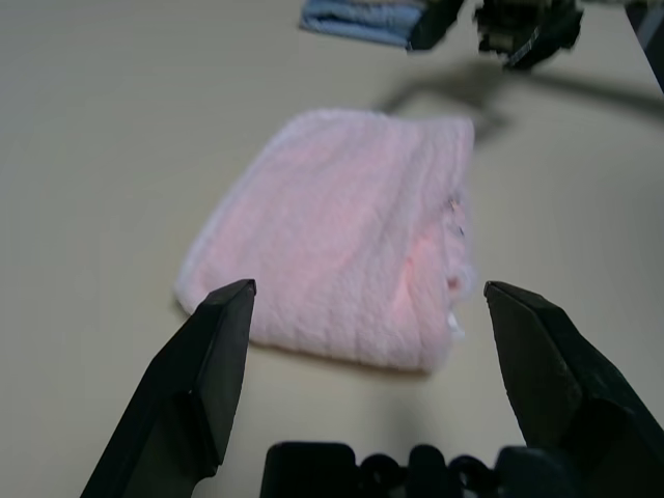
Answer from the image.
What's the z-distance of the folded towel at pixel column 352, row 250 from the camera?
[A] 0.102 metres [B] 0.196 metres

B

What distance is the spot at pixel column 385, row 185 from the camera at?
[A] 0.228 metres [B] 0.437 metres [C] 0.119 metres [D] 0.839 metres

A

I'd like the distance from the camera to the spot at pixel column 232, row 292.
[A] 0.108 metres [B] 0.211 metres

A

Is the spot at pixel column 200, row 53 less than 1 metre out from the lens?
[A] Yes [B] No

A

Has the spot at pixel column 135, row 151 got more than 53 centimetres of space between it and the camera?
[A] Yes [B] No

B

